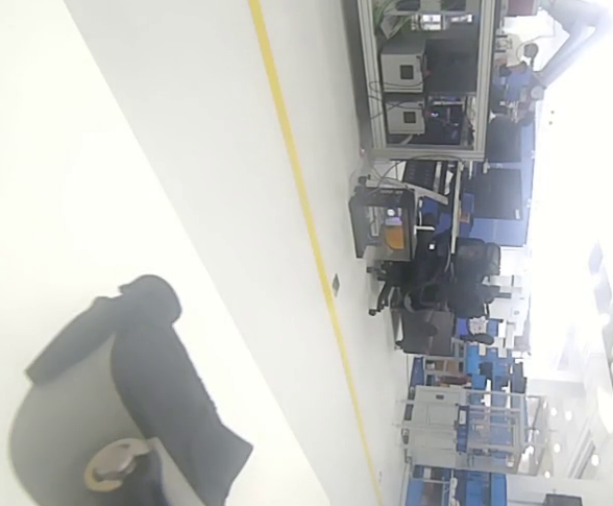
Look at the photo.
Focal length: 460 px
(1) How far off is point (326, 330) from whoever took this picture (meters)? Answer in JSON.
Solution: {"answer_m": 2.96}
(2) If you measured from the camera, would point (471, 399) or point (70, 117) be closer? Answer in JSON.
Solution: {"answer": "point (70, 117)"}
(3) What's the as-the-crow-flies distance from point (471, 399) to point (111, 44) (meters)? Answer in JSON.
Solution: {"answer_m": 5.66}
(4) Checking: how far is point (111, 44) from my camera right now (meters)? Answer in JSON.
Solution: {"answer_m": 1.43}
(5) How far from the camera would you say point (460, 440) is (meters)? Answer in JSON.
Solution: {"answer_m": 5.60}
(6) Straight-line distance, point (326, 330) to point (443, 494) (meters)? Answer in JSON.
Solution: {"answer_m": 4.07}
